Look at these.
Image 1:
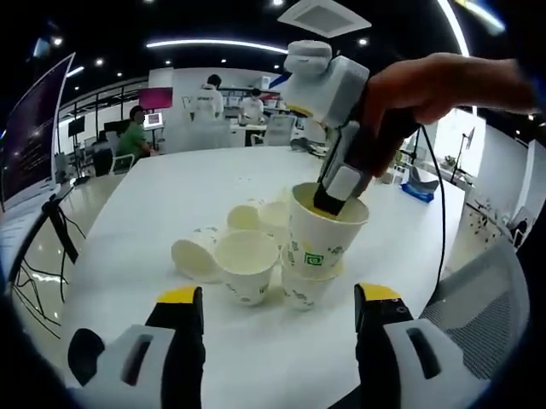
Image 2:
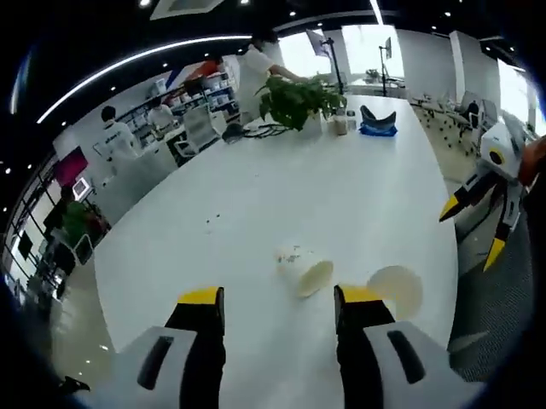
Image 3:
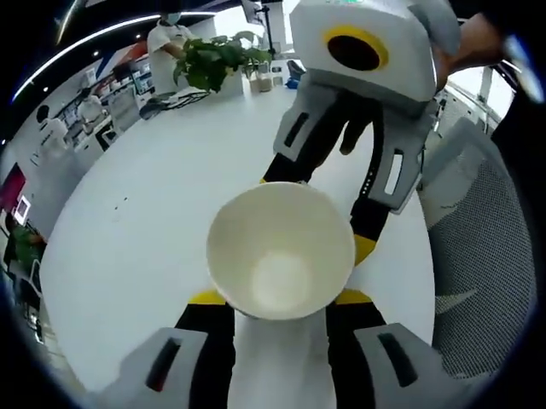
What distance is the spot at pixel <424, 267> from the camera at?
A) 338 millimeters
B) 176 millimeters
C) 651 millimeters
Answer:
B) 176 millimeters
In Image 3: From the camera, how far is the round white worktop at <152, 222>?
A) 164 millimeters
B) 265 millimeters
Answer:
B) 265 millimeters
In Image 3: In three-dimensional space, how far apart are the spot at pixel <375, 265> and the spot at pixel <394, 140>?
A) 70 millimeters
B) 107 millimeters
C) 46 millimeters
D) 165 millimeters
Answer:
D) 165 millimeters
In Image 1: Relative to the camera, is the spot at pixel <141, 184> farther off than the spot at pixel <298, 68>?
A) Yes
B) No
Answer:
A) Yes
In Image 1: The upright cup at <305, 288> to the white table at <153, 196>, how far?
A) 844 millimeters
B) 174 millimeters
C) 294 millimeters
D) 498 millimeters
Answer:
D) 498 millimeters
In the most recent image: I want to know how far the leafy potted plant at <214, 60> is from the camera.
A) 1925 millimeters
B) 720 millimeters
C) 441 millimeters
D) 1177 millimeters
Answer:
C) 441 millimeters
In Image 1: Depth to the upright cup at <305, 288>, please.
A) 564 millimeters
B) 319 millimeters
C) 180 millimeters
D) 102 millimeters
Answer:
C) 180 millimeters
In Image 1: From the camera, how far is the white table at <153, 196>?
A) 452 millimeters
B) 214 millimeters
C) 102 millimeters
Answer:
A) 452 millimeters
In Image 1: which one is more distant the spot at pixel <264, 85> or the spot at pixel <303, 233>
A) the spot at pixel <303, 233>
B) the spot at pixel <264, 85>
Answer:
B) the spot at pixel <264, 85>
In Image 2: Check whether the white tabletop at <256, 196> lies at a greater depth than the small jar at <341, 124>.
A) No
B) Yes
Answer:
A) No
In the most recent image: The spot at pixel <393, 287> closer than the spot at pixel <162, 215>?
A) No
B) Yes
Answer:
B) Yes
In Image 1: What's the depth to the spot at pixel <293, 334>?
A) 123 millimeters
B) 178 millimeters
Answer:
B) 178 millimeters
